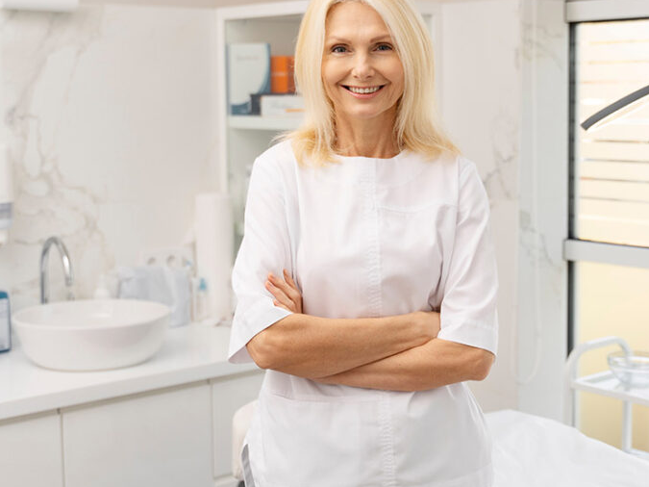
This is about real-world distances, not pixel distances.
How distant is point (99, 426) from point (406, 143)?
1.17m

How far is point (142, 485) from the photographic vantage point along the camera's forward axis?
2482 mm

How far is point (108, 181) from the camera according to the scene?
2.89m

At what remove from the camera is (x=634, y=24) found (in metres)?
2.62

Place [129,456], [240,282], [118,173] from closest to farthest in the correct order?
[240,282] < [129,456] < [118,173]

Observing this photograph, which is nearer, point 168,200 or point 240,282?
point 240,282

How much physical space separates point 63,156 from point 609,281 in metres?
1.56

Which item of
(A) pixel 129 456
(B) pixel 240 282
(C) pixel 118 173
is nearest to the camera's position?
(B) pixel 240 282

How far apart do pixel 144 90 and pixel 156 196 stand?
313mm

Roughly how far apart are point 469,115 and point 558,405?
86 centimetres

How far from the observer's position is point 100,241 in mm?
2887

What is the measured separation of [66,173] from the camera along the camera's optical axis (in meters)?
2.81

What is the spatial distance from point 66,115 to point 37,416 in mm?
897

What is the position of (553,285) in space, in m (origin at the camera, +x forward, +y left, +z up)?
(2.79, -0.64, -0.12)

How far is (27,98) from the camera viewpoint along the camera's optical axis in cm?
272

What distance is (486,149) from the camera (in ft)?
8.95

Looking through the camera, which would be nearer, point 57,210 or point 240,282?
point 240,282

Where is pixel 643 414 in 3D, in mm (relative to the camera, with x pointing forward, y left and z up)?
(2757, -889, -475)

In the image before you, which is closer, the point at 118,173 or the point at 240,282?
the point at 240,282

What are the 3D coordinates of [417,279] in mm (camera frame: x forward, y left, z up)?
(1576, -148, -57)

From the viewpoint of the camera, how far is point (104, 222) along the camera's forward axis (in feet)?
9.47

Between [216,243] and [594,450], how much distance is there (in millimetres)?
1350

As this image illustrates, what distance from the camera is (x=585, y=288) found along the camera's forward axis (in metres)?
2.82
